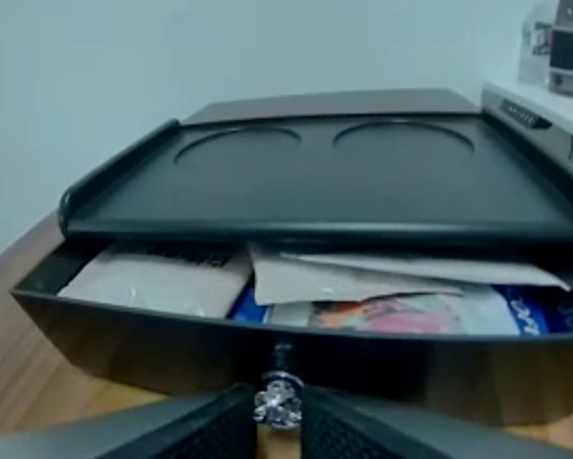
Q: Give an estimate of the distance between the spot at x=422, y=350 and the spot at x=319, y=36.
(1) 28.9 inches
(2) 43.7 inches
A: 1
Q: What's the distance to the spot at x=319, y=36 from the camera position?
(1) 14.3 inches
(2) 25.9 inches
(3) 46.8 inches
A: 2
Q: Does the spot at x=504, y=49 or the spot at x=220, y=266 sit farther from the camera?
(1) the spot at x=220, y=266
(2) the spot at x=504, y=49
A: 2
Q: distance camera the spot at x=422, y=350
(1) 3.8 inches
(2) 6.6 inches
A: 1
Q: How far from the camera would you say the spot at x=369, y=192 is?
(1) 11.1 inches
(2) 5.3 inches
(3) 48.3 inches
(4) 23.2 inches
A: 2
